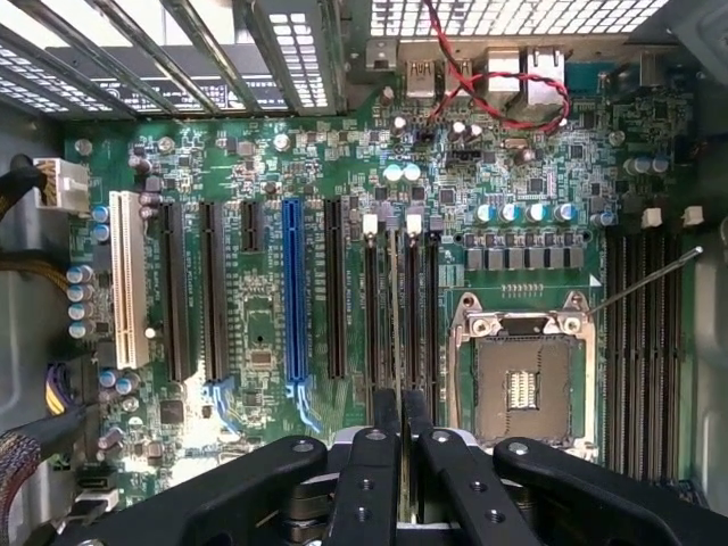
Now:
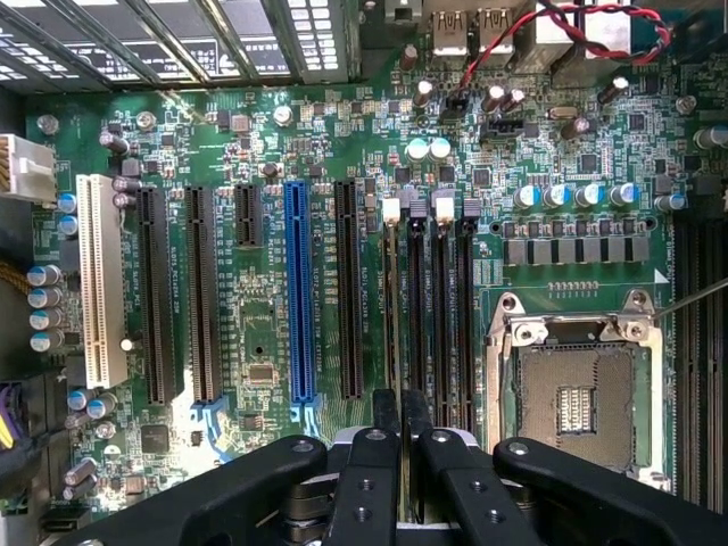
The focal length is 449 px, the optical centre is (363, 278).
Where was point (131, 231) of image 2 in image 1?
[152, 238]
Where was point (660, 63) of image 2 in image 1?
[596, 103]
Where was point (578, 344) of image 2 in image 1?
[525, 335]
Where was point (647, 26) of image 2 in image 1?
[583, 75]
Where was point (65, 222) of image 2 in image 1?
[98, 230]
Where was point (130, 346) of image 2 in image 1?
[153, 334]
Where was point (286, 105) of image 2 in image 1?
[284, 133]
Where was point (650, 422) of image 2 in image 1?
[584, 401]
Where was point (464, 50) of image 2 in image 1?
[432, 92]
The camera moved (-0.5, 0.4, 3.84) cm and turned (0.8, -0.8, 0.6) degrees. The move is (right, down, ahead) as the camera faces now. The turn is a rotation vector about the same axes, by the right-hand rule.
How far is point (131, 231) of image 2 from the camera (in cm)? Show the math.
Same point in image 1: (152, 238)
Lens distortion: small
With the camera's turn undone = (152, 238) rotated by (-0.8, 0.8, -0.6) degrees = (159, 247)
Shift in x = 159 − 131 = 28 px
Pixels from centre = 159 − 363 = -204 px
Depth = (focal length × move right − pixels from centre × move ahead) / shift = (449 × (-0.5) − (-204) × 3.84) / 28 = (-224.5 − (-783.36)) / 28 = 558.86 / 28 = 20.0 cm
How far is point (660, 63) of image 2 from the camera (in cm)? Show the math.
Same point in image 1: (596, 103)
Lens distortion: small
With the camera's turn undone = (596, 103) rotated by (-0.8, 0.8, -0.6) degrees = (601, 106)
Shift in x = 601 − 660 = -59 px
Pixels from centre = 601 − 363 = 238 px
Depth = (focal length × move right − pixels from centre × move ahead) / shift = (449 × (-0.5) − 238 × 3.84) / (-59) = (-224.5 − 913.92) / (-59) = -1138.42 / (-59) = 19.3 cm
